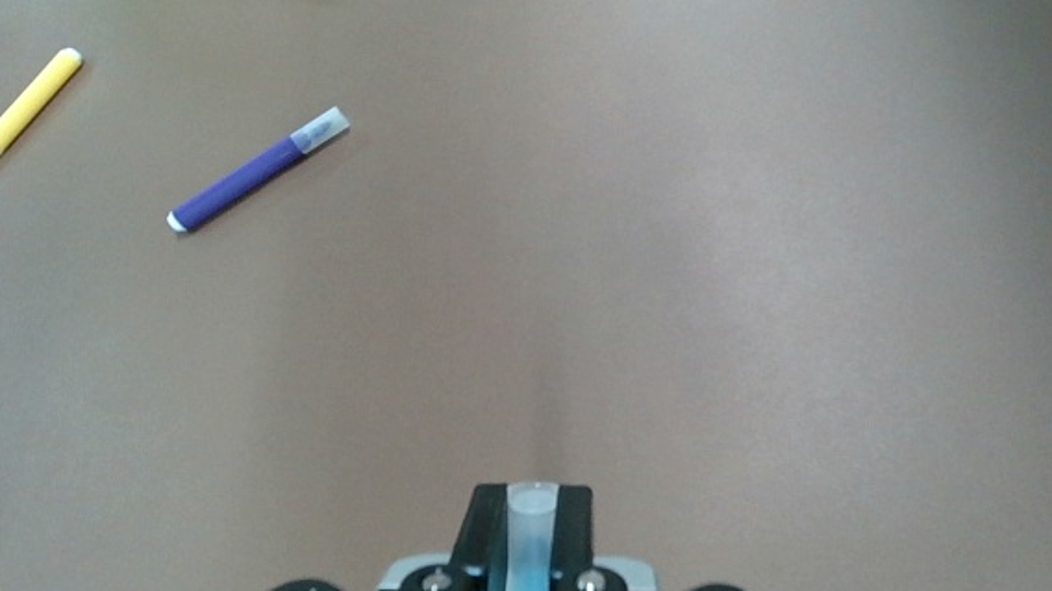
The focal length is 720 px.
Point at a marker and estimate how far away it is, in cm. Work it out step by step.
Location: (330, 125)
Endpoints: (172, 227), (343, 115)
Size in pixels = sqrt((343 - 172)^2 + (227 - 115)^2) = 204 px
Real size ≈ 13.0 cm
Distance from the camera = focal length * real size / size in pixels = 720 * 13.0 / 204 = 45.9 cm
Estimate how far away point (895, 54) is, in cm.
39.4
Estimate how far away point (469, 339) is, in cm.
37.9
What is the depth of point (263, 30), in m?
0.54
